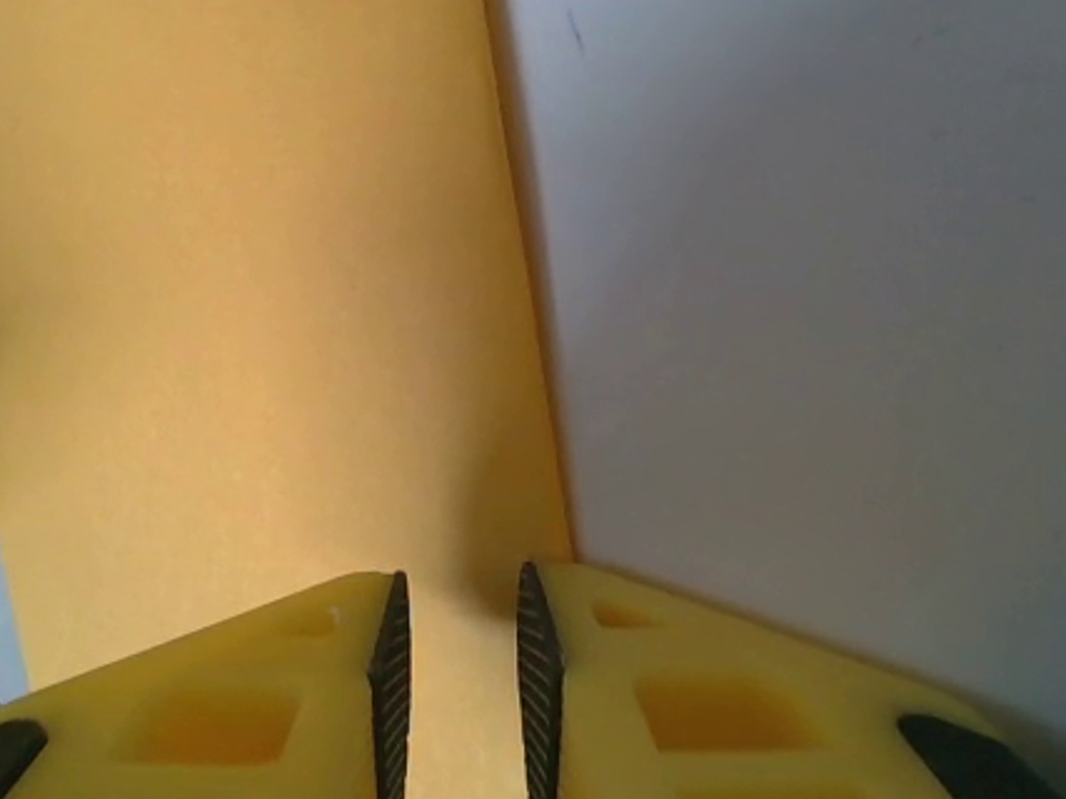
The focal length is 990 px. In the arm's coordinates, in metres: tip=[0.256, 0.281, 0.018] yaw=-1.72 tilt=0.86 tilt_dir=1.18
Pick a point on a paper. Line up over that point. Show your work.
Paper: pixel (198, 146)
Where the gripper would land: (486, 608)
Error right in the image ≈ -0.031 m
Error up in the image ≈ 0.043 m
Image right, in the arm's axes = (cos(yaw), sin(yaw)) = (cos(-1.72), sin(-1.72)) = (-0.149, -0.989)
Image up, in the arm's axes = (-sin(yaw), cos(yaw)) = (0.989, -0.149)
Move = error right * image right + error up * image up = -0.031 * (-0.149, -0.989) + 0.043 * (0.989, -0.149) = (0.047, 0.024) m
Target = tip + move = (0.256, 0.281) + (0.047, 0.024) = (0.303, 0.305) m
Distance to move = sqrt(0.047^2 + 0.024^2) = 0.053 m
Lined up already (within 0.02 m)? 0.053 >= 0.02, so no
